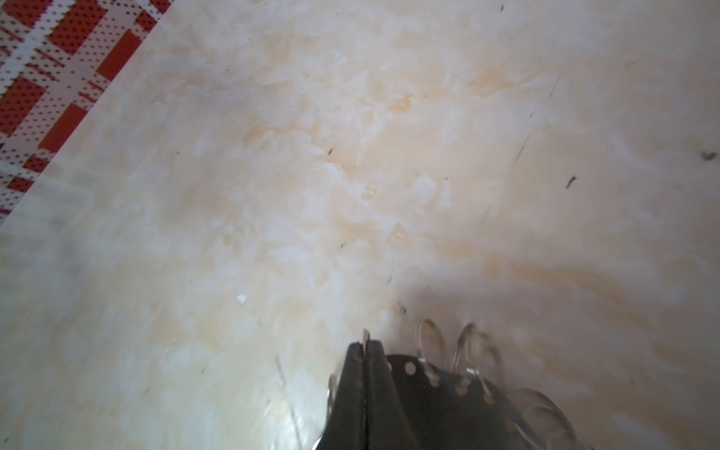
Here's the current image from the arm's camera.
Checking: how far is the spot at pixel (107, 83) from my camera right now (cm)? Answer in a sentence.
From the lens, the spot at pixel (107, 83) is about 34.0 centimetres away.
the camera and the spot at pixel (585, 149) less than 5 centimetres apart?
No.
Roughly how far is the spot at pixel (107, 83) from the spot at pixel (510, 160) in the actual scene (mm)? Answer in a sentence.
The segment joining the spot at pixel (107, 83) and the spot at pixel (510, 160) has a length of 494 millimetres.
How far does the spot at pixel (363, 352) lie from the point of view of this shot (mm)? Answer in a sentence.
The spot at pixel (363, 352) lies at roughly 86 millimetres from the camera.
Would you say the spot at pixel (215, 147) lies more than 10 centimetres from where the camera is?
Yes.
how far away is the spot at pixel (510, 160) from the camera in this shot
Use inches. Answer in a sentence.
The estimated depth of the spot at pixel (510, 160) from the camera is 4.9 inches.
